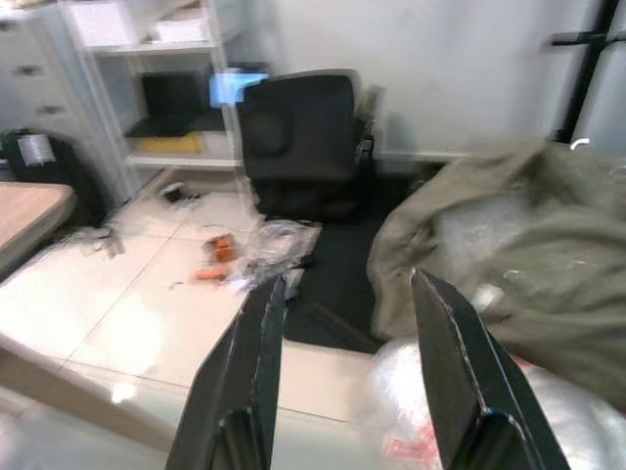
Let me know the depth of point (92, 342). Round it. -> 1.13 m
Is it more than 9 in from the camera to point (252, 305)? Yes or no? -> No
